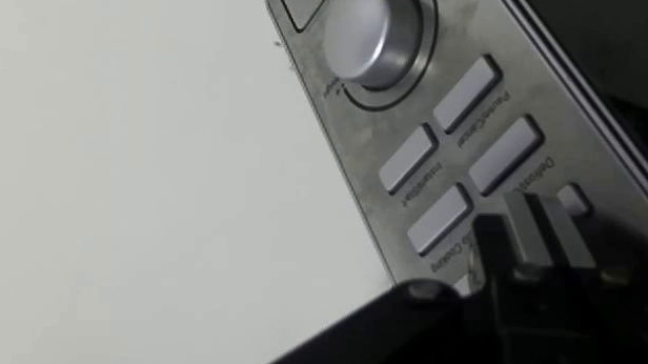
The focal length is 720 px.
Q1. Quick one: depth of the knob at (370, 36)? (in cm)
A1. 20.8 cm

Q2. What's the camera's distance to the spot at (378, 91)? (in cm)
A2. 21.9 cm

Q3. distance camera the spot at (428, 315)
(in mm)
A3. 116 mm

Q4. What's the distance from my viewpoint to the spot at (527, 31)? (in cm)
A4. 17.8 cm

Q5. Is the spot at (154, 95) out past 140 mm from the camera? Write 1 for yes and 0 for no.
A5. 1

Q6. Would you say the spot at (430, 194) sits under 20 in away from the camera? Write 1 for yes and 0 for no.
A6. 1

